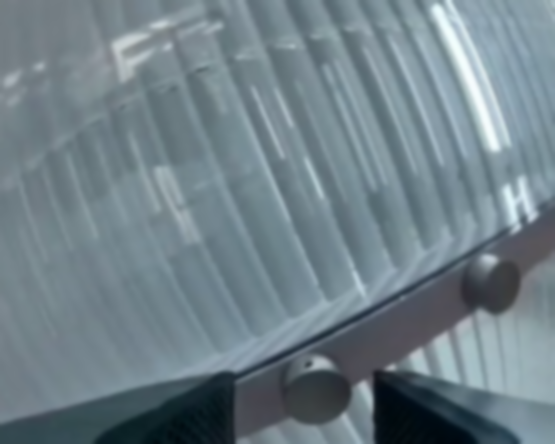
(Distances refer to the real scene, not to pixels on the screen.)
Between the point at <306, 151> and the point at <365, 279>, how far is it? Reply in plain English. Best guess: 7.4 centimeters.
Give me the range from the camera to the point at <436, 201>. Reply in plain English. That's 13.6 centimeters.
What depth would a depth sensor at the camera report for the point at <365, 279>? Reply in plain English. The depth is 13.3 centimeters.
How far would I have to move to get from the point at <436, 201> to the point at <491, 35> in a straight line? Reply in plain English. Estimated: 14.6 centimeters.
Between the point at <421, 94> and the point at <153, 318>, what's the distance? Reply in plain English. The distance is about 19.3 centimeters.
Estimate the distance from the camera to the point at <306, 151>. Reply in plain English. Its depth is about 12.7 centimeters.
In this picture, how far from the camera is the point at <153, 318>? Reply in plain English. I'd estimate 12.3 centimeters.
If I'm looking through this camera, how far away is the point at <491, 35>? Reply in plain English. Roughly 13.6 centimeters.
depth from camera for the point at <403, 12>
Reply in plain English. Roughly 12.9 centimeters.
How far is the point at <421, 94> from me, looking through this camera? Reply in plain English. Estimated at 13.3 centimeters.
